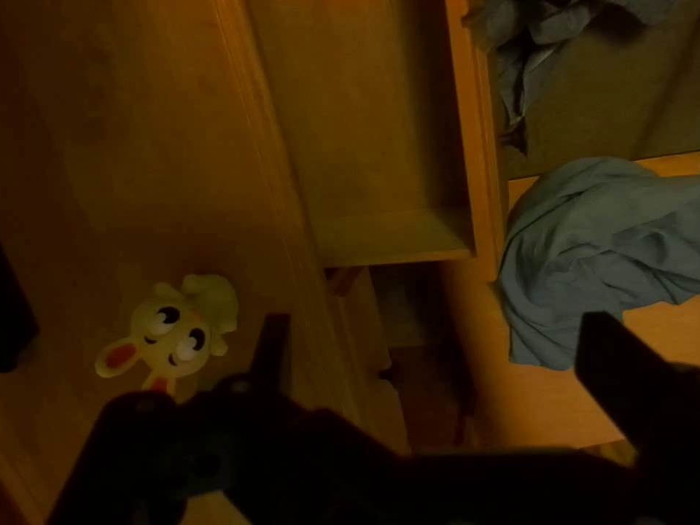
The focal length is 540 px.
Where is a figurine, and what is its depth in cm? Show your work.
Position in the image: (180, 329)
Opposite edges: (137, 306), (206, 362)
Span in pixels = √((206 − 137)² + (362 − 306)²) = 89 px
True span ≈ 6.0 cm
Distance from the camera = focal length × true span / span in pixels = 540 × 6.0 / 89 = 36.4 cm
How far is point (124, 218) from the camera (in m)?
0.44
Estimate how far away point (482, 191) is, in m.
0.37
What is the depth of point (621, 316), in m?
0.70
